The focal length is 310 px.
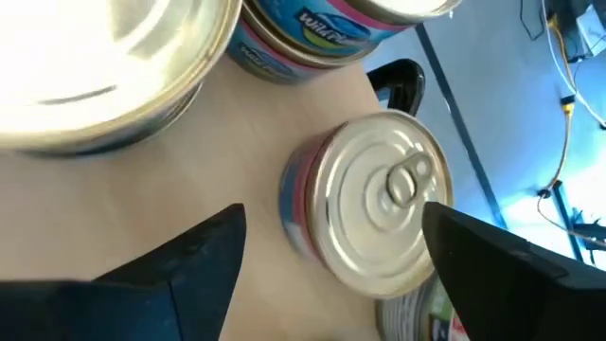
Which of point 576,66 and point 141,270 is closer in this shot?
point 141,270

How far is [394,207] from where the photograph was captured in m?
0.137

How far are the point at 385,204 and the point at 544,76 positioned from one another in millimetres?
2287

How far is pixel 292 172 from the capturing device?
149 millimetres

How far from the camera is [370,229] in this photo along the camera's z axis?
0.132 meters

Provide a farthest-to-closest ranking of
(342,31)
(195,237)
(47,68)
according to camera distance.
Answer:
1. (342,31)
2. (195,237)
3. (47,68)

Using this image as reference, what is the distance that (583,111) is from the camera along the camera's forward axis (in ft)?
6.304

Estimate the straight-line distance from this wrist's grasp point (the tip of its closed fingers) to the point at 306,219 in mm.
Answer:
21

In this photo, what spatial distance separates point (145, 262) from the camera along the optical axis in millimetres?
68

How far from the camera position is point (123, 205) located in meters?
0.128

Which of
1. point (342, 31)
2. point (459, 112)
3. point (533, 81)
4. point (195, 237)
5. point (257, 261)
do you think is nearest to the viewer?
point (195, 237)

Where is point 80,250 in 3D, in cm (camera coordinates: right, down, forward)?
(-8.8, 3.1, 12.1)

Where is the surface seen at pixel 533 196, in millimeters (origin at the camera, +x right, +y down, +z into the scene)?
(1291, 140, 1699)

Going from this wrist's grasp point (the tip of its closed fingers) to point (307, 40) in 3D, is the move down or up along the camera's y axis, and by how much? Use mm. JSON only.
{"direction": "up", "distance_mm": 67}

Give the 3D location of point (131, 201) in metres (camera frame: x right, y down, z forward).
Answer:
(-0.072, 0.013, 0.130)

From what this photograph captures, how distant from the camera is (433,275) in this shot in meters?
0.154

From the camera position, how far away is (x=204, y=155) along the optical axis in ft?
0.474

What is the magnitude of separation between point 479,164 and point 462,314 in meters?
1.638

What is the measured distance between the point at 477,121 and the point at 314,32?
1.656 meters

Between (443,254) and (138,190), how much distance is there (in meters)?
0.120

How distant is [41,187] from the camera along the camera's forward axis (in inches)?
4.57

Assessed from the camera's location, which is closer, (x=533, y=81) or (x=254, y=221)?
(x=254, y=221)

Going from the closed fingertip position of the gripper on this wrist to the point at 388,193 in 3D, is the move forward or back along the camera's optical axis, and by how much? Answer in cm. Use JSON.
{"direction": "forward", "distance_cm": 2.7}

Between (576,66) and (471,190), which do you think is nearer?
(471,190)

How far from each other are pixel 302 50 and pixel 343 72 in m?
0.066

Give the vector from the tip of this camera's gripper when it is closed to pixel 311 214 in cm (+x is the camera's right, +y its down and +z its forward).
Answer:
(-0.6, -0.1, 1.6)

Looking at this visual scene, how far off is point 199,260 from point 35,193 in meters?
0.088
